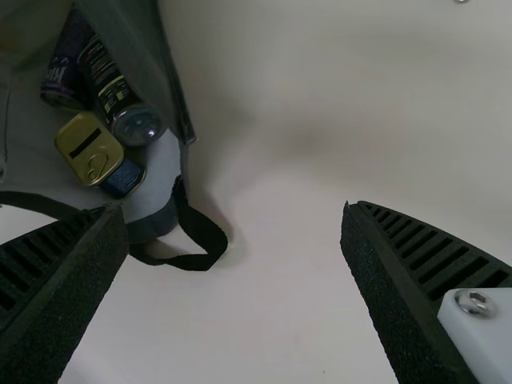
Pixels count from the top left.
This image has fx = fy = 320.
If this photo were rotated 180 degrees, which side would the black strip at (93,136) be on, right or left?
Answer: right
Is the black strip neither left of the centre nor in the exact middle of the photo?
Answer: no
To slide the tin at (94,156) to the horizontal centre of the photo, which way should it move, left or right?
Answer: right
